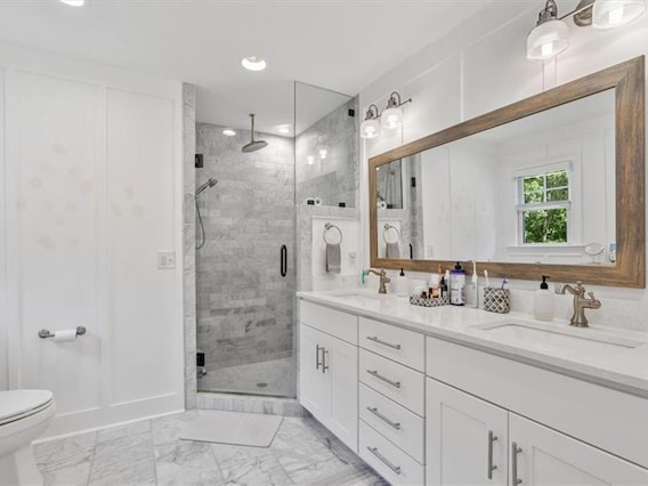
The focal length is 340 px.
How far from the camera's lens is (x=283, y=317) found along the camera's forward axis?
3.45m

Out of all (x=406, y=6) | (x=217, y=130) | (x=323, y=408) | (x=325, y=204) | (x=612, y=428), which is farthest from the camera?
(x=217, y=130)

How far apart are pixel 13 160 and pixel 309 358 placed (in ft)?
7.36

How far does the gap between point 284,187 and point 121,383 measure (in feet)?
7.58

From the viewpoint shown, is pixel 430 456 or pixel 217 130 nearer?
pixel 430 456

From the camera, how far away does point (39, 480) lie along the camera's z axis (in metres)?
1.63

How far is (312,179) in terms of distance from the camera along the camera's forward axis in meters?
2.72

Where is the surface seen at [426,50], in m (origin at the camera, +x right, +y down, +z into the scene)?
(0.63, -1.20, 2.13)

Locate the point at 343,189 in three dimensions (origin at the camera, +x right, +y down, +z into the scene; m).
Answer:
(0.16, -0.44, 2.77)

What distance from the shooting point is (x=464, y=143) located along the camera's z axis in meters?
1.93

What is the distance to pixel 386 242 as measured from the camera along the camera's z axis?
2.49 metres

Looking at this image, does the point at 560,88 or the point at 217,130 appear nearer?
the point at 560,88

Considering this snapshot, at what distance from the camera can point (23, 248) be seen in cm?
203

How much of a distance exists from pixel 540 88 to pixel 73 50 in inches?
105

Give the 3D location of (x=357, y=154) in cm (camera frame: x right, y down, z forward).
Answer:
(27, -72, 275)

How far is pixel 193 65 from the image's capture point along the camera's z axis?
2285mm

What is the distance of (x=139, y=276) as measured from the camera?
2.36 m

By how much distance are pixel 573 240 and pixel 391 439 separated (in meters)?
1.18

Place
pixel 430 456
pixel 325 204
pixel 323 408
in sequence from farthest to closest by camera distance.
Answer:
pixel 325 204, pixel 323 408, pixel 430 456

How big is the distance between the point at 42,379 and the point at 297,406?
1666 mm

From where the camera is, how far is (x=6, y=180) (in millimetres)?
1980

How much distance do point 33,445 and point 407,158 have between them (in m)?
2.97

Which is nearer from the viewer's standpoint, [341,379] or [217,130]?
[341,379]
